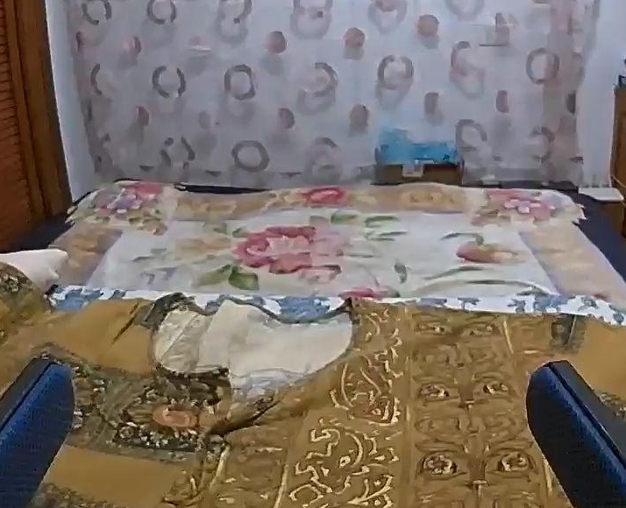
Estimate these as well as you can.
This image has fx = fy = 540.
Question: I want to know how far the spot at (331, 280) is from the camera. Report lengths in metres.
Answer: 1.059 metres

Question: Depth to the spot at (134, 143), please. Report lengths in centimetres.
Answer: 224.2 centimetres

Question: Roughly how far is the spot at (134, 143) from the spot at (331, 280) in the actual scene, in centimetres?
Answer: 152.1 centimetres

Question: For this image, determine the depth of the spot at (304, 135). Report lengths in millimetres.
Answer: 2136 millimetres

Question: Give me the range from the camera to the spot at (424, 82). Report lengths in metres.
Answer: 1.998 metres

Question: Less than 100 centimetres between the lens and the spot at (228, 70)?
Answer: no

